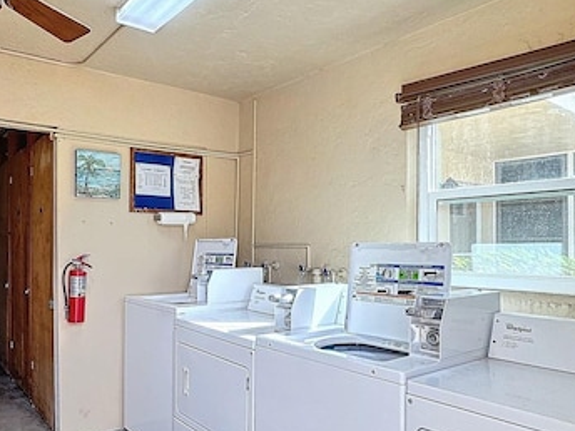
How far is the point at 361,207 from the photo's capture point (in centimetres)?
296

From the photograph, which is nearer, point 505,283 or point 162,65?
point 505,283

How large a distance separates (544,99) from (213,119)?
223 cm

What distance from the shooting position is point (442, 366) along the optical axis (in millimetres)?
1781

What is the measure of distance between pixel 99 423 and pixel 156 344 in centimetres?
84

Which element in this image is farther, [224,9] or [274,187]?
[274,187]

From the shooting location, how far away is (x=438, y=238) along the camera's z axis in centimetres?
272

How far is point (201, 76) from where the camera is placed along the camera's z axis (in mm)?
3312

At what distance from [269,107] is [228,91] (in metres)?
0.35

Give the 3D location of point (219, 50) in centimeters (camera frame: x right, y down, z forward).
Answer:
(-45, -100, 291)

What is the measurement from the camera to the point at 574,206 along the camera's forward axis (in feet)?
7.60

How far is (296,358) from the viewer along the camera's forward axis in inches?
75.0

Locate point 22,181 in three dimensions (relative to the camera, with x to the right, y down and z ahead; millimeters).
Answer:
(-2255, -295, 3614)

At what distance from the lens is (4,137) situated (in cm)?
415

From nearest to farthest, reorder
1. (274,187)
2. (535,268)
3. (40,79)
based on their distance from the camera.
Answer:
(535,268) → (40,79) → (274,187)

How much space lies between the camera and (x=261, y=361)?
206 centimetres

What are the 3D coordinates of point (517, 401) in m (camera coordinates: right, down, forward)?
(0.63, 0.54, 1.45)

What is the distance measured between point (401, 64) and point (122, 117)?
6.03ft

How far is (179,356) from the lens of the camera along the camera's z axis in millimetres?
2553

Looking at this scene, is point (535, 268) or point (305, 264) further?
point (305, 264)

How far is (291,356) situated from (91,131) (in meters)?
2.13

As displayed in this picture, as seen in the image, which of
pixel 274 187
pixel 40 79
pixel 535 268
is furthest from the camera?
pixel 274 187

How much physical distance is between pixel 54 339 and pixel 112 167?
1.27 metres
